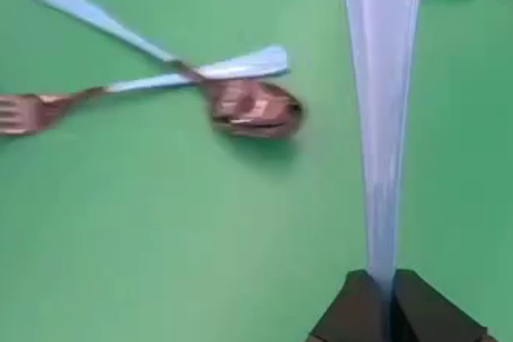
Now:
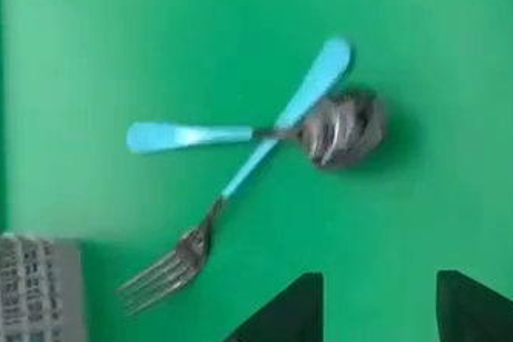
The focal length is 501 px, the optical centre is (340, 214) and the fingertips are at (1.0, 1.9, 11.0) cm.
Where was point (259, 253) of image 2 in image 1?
[104, 153]
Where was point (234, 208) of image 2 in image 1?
[105, 104]
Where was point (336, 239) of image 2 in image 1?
[196, 184]
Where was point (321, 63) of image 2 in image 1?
[262, 54]
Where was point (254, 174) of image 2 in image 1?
[147, 91]
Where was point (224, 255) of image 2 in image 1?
[64, 135]
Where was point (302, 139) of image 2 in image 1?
[207, 91]
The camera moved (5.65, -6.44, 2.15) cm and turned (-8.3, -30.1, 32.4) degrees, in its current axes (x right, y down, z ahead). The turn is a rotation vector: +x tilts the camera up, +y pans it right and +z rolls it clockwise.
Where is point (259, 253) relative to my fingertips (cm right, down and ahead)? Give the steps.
Match in image 1: (104, 153)
Lens distortion: small
Without the rotation = (104, 153) rotated by (8.3, 30.1, -32.4) degrees = (354, 145)
Disparity in y = 145 − 253 = -108 px
Pixels from centre = 145 − 214 = -69 px
Depth = (focal length × move down − pixels from centre × move ahead) ÷ disparity = (501 × (-6.44) − (-69) × 2.15) ÷ (-108) = (-3226.44 − (-148.35)) ÷ (-108) = -3078.09 ÷ (-108) = 28.5 cm
Right of the camera = (x − centre x) × depth ÷ focal length = (259 − 340) × 28.5 ÷ 501 = -4.6 cm
Down from the camera = (y − centre y) × depth ÷ focal length = (253 − 214) × 28.5 ÷ 501 = 2.2 cm
Offset = (right, down, depth) − fingertips = (-4.6, 2.2, 28.5) − (1.0, 1.9, 11.0) = (-5.6, 0.3, 17.5) cm
Would the fingertips close on that exact spot? no
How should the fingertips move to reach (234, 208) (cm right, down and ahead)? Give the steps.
Match in image 1: (105, 104)
Lens distortion: small
Without the rotation = (105, 104) rotated by (8.3, 30.1, -32.4) degrees = (330, 108)
Disparity in y = 108 − 208 = -100 px
Pixels from centre = 108 − 214 = -106 px
Depth = (focal length × move down − pixels from centre × move ahead) ÷ disparity = (501 × (-6.44) − (-106) × 2.15) ÷ (-100) = (-3226.44 − (-227.9)) ÷ (-100) = -2998.54 ÷ (-100) = 30.0 cm
Right of the camera = (x − centre x) × depth ÷ focal length = (234 − 340) × 30.0 ÷ 501 = -6.3 cm
Down from the camera = (y − centre y) × depth ÷ focal length = (208 − 214) × 30.0 ÷ 501 = -0.4 cm
Offset = (right, down, depth) − fingertips = (-6.3, -0.4, 30.0) − (1.0, 1.9, 11.0) = (-7.3, -2.3, 19.0) cm
Would the fingertips close on that exact spot? no
